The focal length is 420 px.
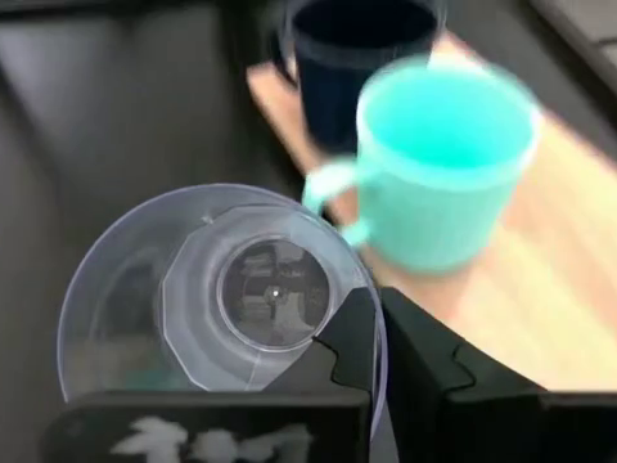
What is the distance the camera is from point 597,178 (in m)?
0.285

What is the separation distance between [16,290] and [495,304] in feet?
1.097

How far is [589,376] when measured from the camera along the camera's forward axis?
8.65 inches

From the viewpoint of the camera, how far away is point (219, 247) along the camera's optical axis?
0.136 meters

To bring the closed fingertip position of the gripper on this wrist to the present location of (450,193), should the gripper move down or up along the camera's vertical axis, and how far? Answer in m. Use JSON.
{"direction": "up", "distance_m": 0.035}

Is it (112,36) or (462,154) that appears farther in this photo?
(112,36)

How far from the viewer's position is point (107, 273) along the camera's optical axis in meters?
0.117

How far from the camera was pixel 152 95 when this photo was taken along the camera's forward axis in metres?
0.439

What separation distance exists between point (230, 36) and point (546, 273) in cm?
42.5

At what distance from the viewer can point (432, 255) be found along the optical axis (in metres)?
0.228

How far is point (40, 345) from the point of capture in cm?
29.0

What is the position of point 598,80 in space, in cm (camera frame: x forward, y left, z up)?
(40.7, -29.6, 15.5)

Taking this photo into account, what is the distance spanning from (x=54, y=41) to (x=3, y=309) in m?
0.356

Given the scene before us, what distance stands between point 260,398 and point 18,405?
305mm

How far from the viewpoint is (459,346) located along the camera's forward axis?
7.0 cm

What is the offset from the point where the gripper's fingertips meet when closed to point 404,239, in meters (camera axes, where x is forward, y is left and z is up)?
(0.114, -0.034, 0.015)

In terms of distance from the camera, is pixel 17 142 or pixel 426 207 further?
pixel 17 142

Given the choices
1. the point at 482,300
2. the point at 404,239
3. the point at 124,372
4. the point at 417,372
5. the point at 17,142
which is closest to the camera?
the point at 417,372

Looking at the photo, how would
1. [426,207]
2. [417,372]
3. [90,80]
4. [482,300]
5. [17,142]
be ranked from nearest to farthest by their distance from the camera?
[417,372] < [426,207] < [482,300] < [17,142] < [90,80]

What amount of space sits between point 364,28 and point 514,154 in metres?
0.164

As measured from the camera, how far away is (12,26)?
1.759 feet

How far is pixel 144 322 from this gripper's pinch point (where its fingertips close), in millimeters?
69

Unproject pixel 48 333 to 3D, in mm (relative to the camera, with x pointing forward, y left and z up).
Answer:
(294, 177, -70)

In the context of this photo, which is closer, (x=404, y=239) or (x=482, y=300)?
(x=404, y=239)

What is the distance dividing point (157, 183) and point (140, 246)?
0.849 ft

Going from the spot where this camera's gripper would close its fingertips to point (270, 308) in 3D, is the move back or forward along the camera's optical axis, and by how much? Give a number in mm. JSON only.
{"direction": "forward", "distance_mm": 26}

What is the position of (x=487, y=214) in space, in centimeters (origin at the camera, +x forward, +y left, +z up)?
(19.7, -8.7, 0.8)
